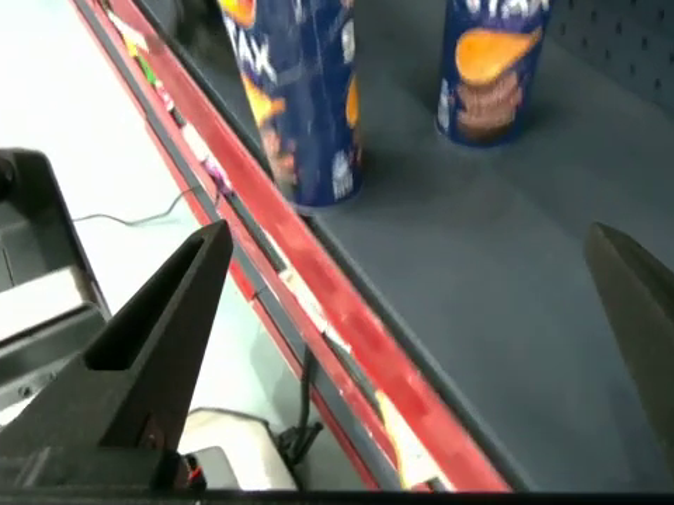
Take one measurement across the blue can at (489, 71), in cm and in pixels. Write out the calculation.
Physical span ≈ 5.8 cm
Edges: (442, 67), (533, 75)
Span in pixels = √((533 − 442)² + (75 − 67)²) = 91 px
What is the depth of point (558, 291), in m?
0.285
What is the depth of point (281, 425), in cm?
113.1
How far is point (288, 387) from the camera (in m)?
1.167
